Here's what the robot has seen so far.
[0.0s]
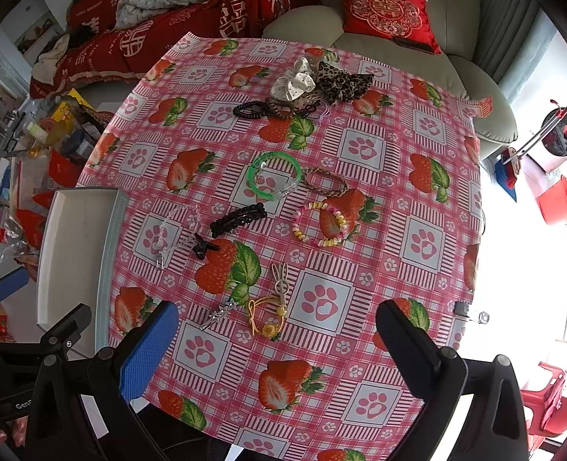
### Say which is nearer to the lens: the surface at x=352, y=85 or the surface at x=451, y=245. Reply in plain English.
The surface at x=451, y=245, by the look of it.

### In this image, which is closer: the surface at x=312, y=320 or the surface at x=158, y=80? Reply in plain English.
Pretty sure it's the surface at x=312, y=320.

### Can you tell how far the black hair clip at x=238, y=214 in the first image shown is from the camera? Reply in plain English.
Depth: 31.6cm.

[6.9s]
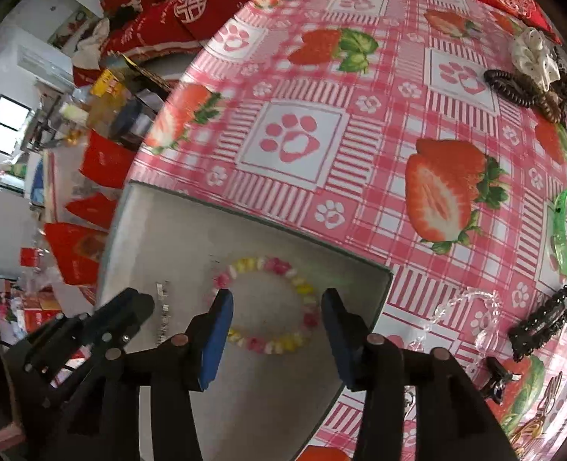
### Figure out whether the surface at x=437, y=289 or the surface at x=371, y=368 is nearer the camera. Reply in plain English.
Should be the surface at x=371, y=368.

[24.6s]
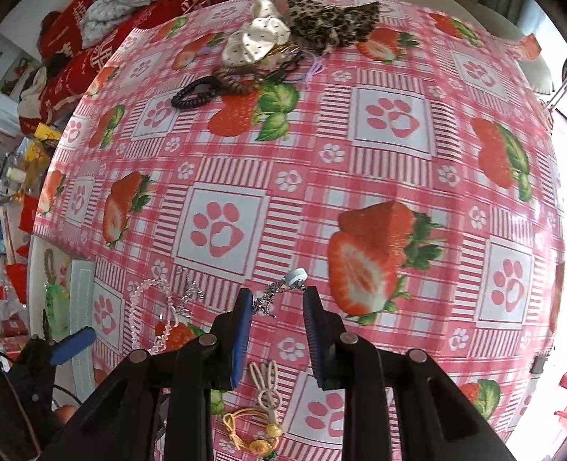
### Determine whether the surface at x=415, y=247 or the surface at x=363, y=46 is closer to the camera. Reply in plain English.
The surface at x=415, y=247 is nearer.

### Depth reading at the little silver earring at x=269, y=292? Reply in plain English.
It's 13.6cm away.

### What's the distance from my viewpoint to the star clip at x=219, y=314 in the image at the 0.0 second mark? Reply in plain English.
27.9cm.

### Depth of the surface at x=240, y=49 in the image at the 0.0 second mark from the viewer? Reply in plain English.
Close to 44.9cm.

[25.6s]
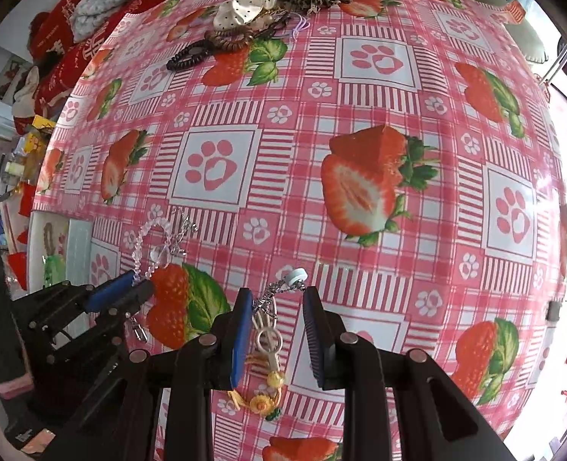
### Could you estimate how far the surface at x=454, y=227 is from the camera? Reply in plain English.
13.1cm, roughly.

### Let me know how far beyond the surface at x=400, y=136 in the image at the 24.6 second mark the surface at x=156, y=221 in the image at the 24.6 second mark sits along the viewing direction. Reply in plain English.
The surface at x=156, y=221 in the image at the 24.6 second mark is 3.3cm farther back.

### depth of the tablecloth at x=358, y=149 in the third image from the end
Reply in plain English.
Approximately 15.1cm.

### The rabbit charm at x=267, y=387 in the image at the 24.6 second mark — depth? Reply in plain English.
Around 14.8cm.

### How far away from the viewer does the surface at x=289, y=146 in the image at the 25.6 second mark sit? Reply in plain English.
I'd say 16.5cm.

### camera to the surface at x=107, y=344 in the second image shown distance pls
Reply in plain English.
That's 9.1cm.

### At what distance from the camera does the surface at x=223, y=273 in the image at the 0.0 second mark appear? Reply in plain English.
It's about 30.3cm away.

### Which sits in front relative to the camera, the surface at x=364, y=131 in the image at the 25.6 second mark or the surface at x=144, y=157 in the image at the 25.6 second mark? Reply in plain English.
The surface at x=364, y=131 in the image at the 25.6 second mark, it seems.

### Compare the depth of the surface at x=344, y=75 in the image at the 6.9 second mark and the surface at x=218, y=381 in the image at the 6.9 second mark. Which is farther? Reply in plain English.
It would be the surface at x=344, y=75 in the image at the 6.9 second mark.

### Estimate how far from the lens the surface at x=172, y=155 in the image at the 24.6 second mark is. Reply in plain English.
Depth: 20.9cm.

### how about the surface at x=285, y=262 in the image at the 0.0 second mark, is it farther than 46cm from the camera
No.

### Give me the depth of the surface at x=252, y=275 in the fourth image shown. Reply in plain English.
The surface at x=252, y=275 in the fourth image shown sits about 16.0cm away.

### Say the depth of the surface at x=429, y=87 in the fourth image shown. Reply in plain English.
The depth is 14.3cm.

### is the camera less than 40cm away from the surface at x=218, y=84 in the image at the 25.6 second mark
Yes.

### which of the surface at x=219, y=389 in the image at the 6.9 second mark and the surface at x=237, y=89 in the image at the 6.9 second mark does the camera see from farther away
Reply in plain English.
It would be the surface at x=237, y=89 in the image at the 6.9 second mark.

